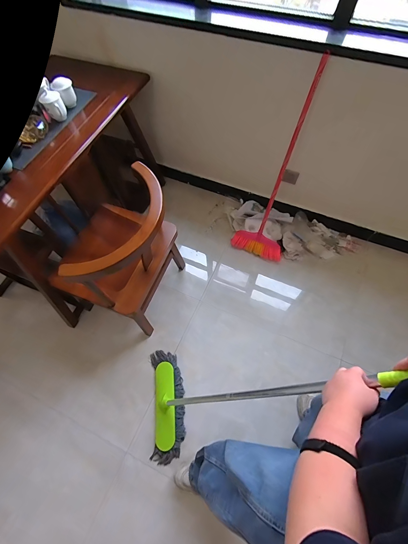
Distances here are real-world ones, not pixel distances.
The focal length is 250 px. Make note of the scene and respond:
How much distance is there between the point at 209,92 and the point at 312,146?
559mm

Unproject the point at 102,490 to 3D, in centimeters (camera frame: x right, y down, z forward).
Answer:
(-42.9, 92.3, 107.2)

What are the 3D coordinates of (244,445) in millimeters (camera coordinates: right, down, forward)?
(119, 508, 745)

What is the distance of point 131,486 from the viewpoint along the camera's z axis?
109.0cm

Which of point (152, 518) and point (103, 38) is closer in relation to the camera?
point (152, 518)

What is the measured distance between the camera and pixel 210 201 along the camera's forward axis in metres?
1.667

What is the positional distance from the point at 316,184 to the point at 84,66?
4.489ft

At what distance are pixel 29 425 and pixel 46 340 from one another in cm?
40.9

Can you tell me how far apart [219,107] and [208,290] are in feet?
3.101

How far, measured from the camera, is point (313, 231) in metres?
1.538

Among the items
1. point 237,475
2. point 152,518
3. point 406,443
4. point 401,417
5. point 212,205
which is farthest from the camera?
point 212,205

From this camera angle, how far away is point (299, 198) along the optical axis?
4.844 ft

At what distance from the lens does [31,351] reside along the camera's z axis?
4.560 feet

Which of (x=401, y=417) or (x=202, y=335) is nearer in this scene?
(x=401, y=417)

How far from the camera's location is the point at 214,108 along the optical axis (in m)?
1.293

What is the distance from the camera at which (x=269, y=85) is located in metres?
1.077

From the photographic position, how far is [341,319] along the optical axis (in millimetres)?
1312

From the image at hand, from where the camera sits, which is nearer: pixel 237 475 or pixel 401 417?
pixel 401 417

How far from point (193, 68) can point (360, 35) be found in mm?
656

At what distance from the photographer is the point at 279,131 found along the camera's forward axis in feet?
4.073

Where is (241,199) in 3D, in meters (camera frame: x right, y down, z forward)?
(0.244, -0.473, 1.652)

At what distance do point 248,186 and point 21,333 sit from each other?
61.89 inches

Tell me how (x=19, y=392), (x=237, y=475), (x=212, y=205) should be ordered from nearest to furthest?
(x=237, y=475), (x=19, y=392), (x=212, y=205)
